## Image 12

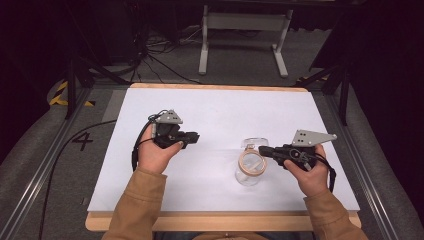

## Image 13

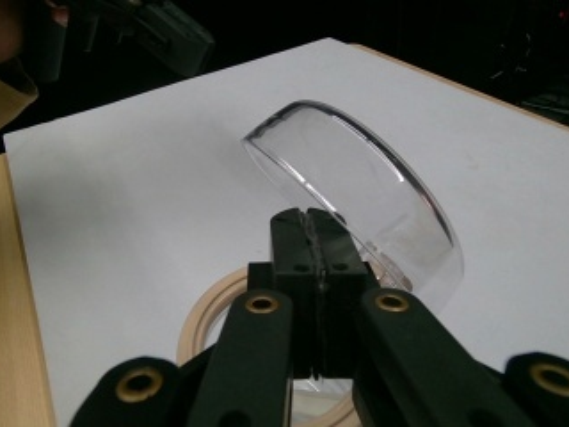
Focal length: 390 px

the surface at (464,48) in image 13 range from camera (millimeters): 1452
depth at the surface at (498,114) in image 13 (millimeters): 433
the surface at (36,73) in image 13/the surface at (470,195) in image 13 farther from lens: surface at (470,195) in image 13
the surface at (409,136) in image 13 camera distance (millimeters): 408
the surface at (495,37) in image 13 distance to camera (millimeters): 1441
